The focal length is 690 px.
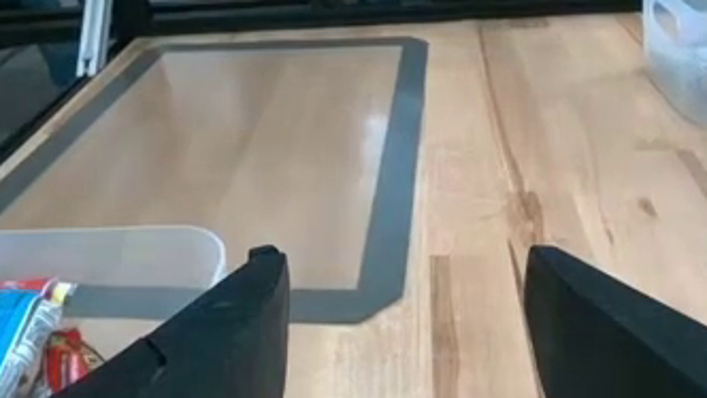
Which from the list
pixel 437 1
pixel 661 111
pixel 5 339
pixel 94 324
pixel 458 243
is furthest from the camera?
pixel 437 1

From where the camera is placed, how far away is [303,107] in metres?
0.57

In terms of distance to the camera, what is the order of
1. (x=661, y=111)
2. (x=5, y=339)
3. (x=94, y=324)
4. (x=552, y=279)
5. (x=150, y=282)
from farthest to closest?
(x=661, y=111)
(x=94, y=324)
(x=150, y=282)
(x=5, y=339)
(x=552, y=279)

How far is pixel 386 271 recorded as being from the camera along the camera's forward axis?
375 mm

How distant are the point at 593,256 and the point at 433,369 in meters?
0.12

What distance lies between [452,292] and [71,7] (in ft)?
2.17

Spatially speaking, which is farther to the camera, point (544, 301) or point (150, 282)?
point (150, 282)

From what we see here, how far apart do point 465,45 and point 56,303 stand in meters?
0.48

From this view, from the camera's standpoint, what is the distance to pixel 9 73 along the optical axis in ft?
10.87

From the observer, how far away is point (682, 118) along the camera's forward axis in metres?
0.50

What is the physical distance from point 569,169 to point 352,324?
0.641 feet

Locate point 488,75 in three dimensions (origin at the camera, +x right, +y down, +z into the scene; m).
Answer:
(0.117, -0.107, 0.595)

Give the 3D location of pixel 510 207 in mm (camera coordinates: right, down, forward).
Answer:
(94, 5, 418)

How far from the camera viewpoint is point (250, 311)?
0.08 meters

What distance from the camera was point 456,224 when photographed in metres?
0.41

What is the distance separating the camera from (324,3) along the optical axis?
2.472 feet

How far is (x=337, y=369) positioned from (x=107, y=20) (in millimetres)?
528

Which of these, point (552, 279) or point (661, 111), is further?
point (661, 111)

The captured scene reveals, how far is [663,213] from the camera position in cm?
39.9

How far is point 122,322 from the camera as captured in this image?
1.170 ft

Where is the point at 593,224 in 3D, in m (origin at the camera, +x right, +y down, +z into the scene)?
(0.137, 0.014, 0.396)

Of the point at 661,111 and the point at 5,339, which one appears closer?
the point at 5,339

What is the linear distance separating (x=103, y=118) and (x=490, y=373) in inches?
16.28
